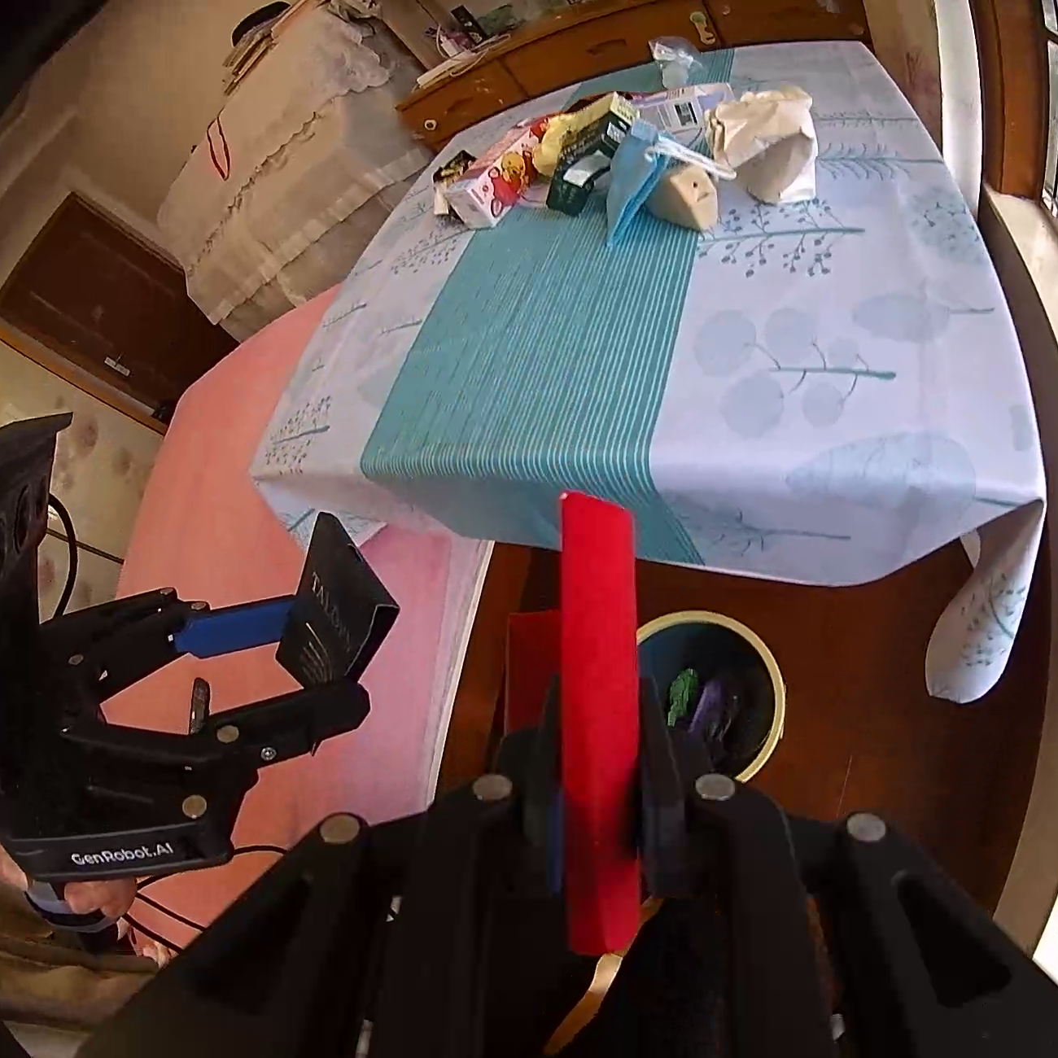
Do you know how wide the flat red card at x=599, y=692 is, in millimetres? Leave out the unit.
14
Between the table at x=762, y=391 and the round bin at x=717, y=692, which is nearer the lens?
table
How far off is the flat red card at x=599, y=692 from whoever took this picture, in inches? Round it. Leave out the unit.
3
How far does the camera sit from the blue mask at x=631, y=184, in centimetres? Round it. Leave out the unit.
24
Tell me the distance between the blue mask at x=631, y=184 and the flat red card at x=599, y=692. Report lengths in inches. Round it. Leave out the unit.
12
